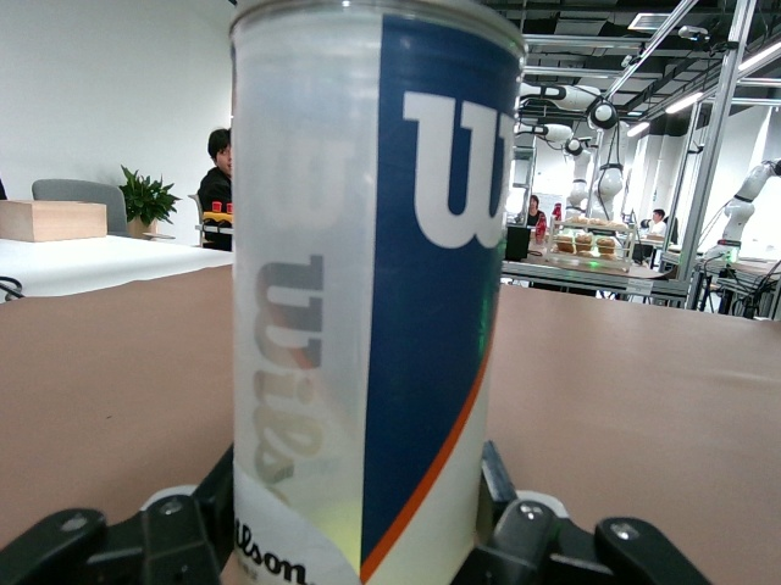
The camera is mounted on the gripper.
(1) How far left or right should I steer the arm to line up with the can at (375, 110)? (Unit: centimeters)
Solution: Right by 0.7 centimeters.
